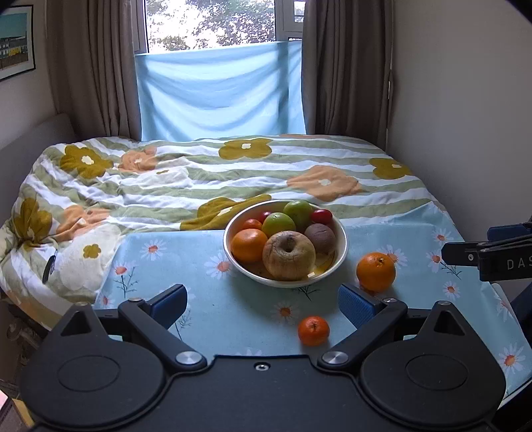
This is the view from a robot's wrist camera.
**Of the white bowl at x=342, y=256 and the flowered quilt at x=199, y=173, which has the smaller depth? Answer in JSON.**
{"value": "white bowl"}

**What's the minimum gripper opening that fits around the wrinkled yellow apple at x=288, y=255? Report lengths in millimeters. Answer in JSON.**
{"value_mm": 72}

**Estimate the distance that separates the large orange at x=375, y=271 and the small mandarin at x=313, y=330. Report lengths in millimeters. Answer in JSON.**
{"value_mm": 125}

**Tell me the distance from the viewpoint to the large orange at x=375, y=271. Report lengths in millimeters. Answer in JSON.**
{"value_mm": 317}

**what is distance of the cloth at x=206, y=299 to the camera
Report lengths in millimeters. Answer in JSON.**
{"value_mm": 343}

